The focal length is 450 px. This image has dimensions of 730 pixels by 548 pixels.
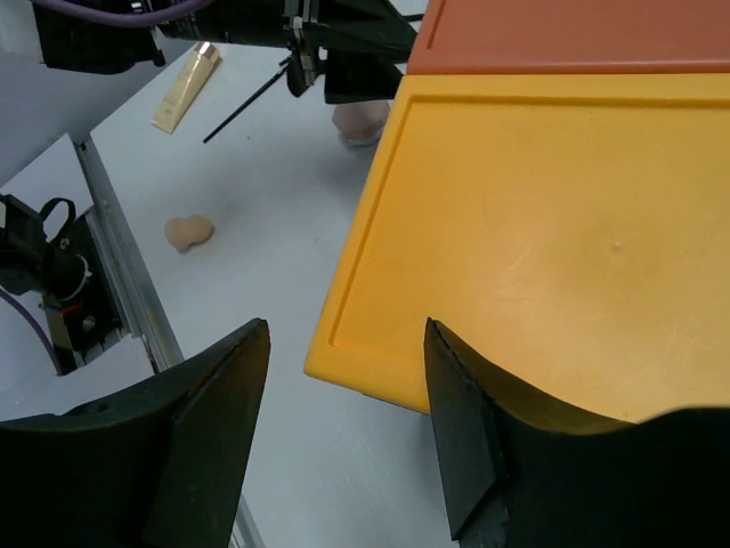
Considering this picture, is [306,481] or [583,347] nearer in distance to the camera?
[583,347]

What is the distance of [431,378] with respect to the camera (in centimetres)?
13.4

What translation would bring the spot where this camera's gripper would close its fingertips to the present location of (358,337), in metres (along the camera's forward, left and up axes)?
(0.046, -0.003, -0.008)

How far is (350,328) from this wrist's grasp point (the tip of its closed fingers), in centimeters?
4.9

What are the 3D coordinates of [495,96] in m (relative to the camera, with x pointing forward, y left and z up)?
(0.211, -0.062, 0.087)

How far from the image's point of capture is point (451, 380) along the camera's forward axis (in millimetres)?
107

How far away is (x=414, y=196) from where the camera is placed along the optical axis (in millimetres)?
209

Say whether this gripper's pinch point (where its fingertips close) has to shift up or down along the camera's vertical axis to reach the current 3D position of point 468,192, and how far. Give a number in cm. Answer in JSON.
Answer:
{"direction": "up", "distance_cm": 5.6}

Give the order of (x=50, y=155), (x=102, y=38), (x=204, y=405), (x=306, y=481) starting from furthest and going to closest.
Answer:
(x=50, y=155)
(x=306, y=481)
(x=102, y=38)
(x=204, y=405)

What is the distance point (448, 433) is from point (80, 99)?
85.3cm

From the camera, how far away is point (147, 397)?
8.1 centimetres

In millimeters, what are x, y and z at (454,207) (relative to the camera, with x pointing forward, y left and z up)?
(201, -40, 33)

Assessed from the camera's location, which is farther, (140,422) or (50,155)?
(50,155)

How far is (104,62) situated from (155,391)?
355mm

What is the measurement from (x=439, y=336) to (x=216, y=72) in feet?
2.25

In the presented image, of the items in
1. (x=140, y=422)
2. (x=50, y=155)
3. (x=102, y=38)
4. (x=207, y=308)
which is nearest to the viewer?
(x=140, y=422)

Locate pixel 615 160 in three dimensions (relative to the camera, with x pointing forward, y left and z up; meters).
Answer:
(0.183, -0.104, 0.050)

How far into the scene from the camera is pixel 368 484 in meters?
0.40

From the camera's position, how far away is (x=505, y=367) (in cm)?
17.1

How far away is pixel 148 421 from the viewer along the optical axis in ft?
0.22

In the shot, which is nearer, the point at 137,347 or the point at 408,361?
the point at 408,361

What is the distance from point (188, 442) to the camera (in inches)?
3.15

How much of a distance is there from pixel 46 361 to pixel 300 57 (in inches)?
20.44

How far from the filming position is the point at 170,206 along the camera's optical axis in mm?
605

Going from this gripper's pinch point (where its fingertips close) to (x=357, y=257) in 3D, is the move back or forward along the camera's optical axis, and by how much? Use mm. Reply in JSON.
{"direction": "forward", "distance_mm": 58}

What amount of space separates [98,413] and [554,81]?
0.716 ft

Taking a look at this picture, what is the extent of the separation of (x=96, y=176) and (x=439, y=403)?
74.9 cm
